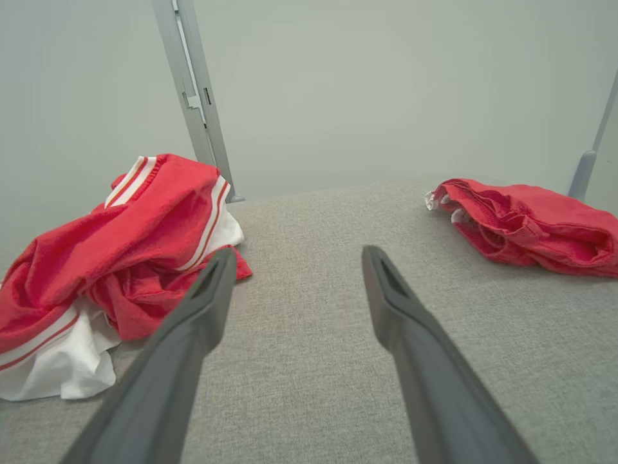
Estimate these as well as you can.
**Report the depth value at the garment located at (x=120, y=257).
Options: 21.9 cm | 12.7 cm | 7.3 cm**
21.9 cm

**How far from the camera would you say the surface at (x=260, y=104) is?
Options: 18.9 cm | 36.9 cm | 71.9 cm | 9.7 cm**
71.9 cm

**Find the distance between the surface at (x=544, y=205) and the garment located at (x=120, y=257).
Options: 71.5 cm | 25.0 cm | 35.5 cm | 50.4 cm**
35.5 cm

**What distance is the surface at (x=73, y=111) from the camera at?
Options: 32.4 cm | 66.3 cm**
66.3 cm

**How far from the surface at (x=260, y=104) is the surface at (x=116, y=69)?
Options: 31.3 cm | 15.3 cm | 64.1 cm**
31.3 cm

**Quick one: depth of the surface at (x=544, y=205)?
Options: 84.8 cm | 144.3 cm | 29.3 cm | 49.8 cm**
29.3 cm

